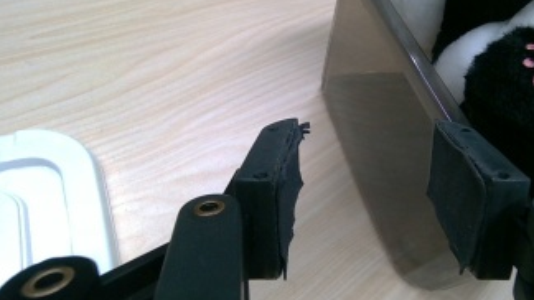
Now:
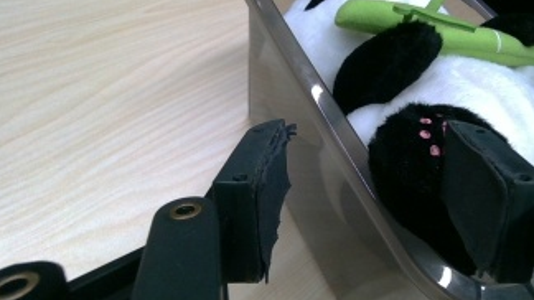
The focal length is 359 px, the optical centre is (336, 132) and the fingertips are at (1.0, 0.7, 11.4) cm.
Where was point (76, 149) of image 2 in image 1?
[178, 104]
